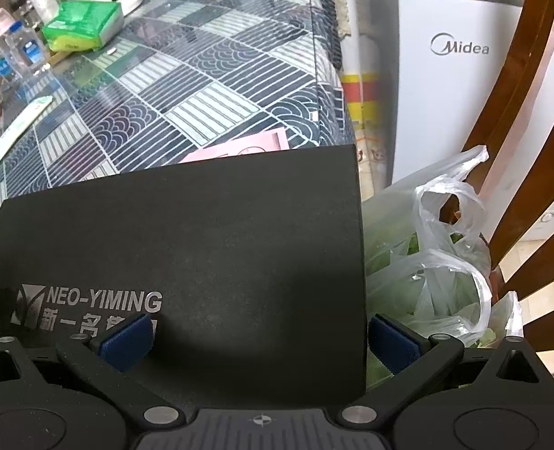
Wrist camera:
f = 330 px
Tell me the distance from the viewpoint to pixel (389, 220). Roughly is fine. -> 13in from the camera.
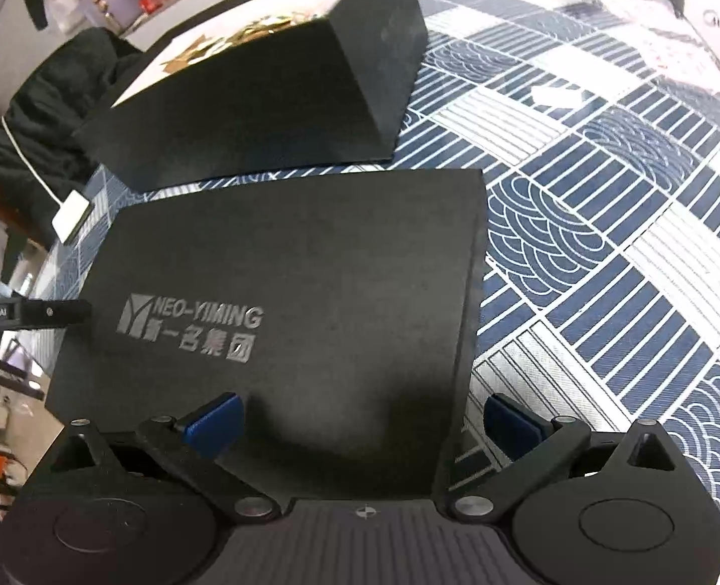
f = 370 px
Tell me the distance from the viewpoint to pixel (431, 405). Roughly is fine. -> 5in from the camera.
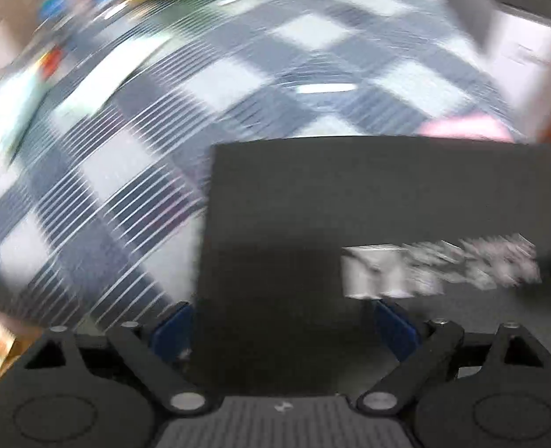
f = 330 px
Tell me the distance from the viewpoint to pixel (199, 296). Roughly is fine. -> 6in from the camera.
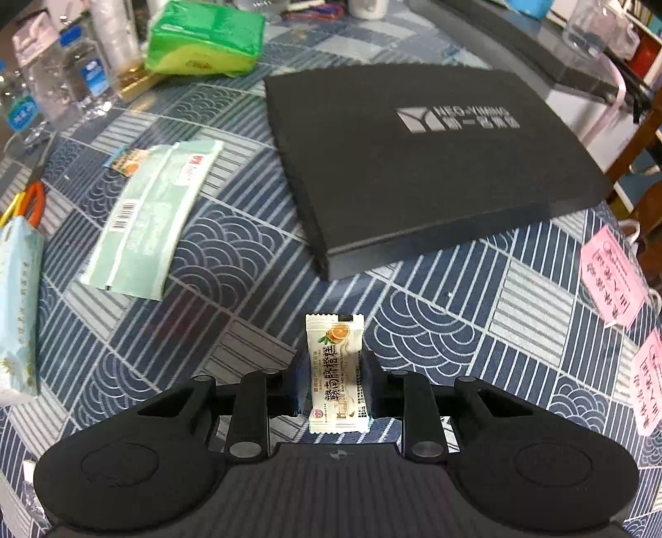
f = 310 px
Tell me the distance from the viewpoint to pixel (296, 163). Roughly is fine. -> 8in from the camera.
